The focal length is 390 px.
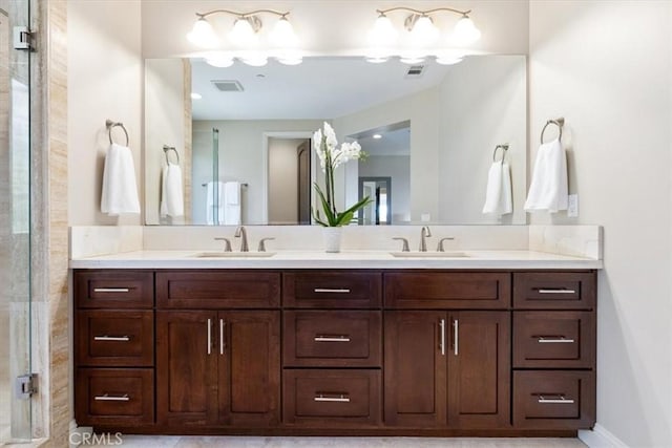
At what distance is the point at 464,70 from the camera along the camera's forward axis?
2.42 m

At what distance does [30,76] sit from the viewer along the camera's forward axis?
1736 millimetres

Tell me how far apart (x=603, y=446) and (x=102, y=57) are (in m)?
3.12

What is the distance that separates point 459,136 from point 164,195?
191cm

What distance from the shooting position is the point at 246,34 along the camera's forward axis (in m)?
2.37

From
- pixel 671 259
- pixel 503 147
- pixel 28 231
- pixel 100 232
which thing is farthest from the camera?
pixel 503 147

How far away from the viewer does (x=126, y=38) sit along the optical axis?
2309 mm

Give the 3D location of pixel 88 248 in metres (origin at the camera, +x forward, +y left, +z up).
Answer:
(1.96, 1.24, -0.12)

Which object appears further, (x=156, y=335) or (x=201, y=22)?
(x=201, y=22)

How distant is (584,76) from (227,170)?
2051 mm

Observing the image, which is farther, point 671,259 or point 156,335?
point 156,335

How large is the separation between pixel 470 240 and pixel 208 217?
5.44ft

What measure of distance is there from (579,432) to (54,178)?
2.74 m

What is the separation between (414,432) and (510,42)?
2302 millimetres

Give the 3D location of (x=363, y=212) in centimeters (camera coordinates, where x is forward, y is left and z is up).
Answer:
(246, -17, 7)

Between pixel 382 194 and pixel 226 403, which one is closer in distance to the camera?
pixel 226 403

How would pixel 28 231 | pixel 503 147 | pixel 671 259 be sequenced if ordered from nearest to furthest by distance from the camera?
pixel 671 259
pixel 28 231
pixel 503 147

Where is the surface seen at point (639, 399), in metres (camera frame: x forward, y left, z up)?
(1.59, -1.24, -0.71)

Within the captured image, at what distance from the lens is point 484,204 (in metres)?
2.43

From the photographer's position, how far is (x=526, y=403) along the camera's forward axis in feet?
5.94

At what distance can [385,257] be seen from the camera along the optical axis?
1966 mm

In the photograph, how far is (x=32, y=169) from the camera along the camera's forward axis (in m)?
1.74

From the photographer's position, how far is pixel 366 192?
246 cm
